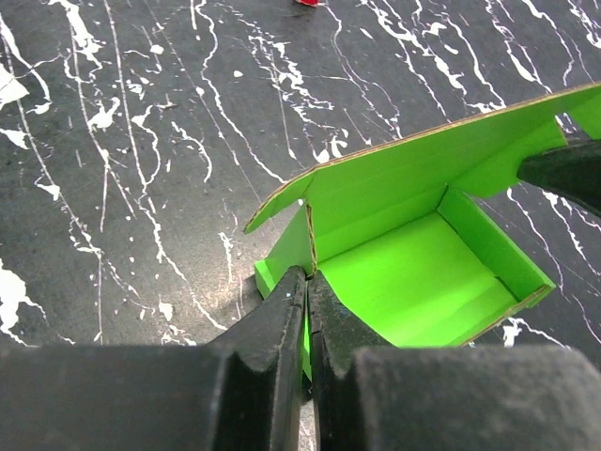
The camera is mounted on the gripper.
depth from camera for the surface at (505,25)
0.328 m
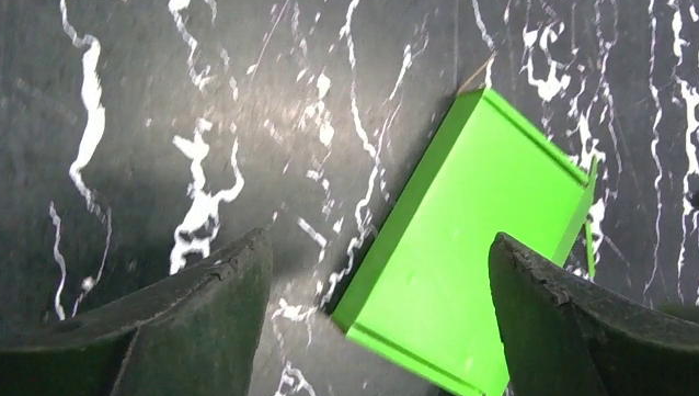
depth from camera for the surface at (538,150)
0.229 m
